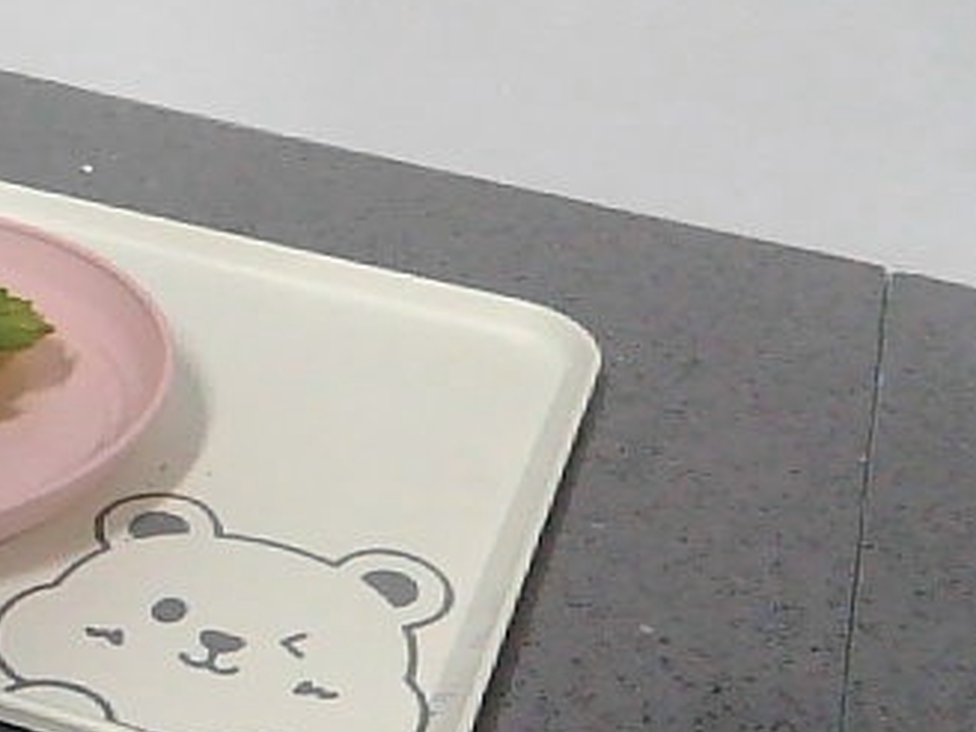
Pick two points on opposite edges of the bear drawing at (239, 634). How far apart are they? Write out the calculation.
Real size ≈ 10.5 cm
Endpoints: (41, 583), (418, 680)
Apparent size = √((418 - 41)² + (680 - 583)²) = 389 px
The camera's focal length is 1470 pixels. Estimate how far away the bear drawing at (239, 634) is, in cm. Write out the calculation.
Depth = focal length · real size / apparent size = 1470 · 10.5 / 389 = 39.7 cm
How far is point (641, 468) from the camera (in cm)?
49.0
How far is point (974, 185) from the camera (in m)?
0.622
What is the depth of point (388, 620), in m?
0.405
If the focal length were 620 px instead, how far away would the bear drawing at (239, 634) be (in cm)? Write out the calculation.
Depth = focal length · real size / apparent size = 620 · 10.5 / 389 = 16.7 cm
